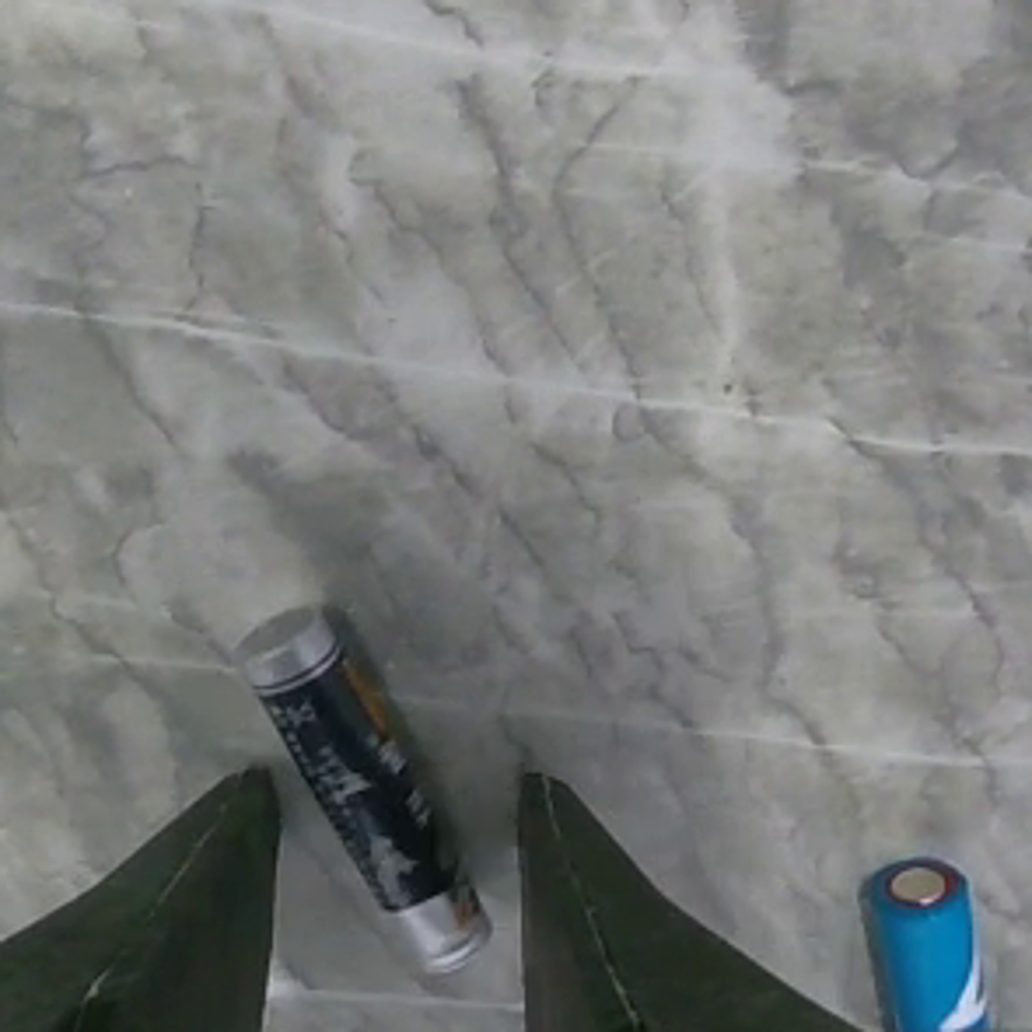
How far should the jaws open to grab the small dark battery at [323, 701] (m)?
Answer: ~0.010m.
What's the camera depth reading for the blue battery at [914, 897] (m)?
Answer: ~0.149m.
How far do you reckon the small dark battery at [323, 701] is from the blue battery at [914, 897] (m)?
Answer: ~0.068m.
